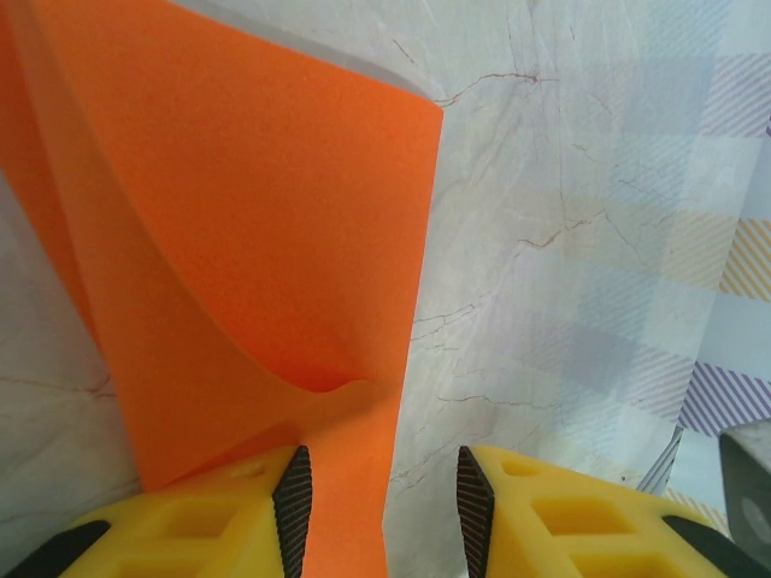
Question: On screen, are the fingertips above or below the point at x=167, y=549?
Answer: above

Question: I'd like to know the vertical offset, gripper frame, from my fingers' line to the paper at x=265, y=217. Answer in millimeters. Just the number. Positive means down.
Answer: -50

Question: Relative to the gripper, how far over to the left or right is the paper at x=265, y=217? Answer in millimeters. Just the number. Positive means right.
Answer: -19

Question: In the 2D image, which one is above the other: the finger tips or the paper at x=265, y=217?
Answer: the paper at x=265, y=217

